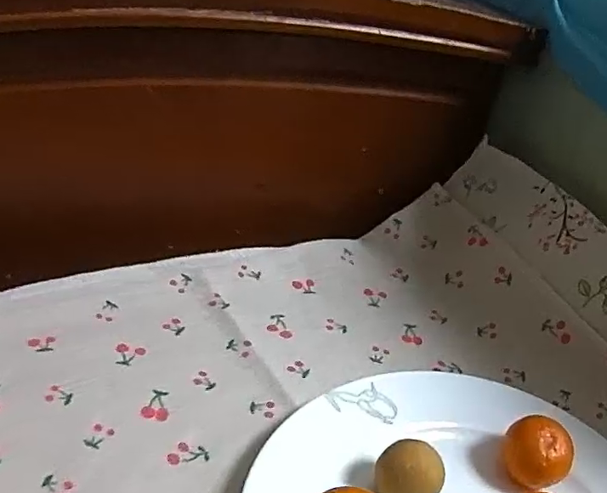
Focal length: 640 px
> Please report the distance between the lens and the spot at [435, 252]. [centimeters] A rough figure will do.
40cm
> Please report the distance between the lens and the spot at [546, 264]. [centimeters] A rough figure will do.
35cm
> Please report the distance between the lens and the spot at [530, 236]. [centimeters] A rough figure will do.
36cm
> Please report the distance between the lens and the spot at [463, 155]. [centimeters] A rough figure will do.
44cm
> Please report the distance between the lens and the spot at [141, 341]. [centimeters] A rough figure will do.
31cm
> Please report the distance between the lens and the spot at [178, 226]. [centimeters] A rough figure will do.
39cm
